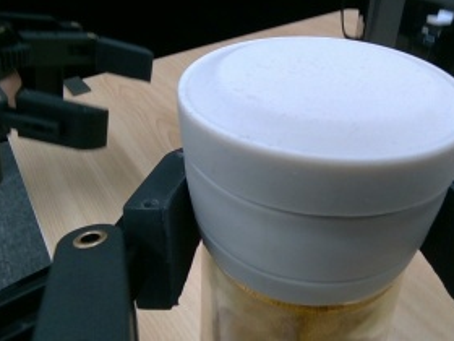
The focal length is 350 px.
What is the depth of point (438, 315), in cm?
20.2
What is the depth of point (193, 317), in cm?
20.4
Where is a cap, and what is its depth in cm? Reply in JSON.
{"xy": [326, 114], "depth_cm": 6.0}
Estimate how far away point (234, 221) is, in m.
0.06
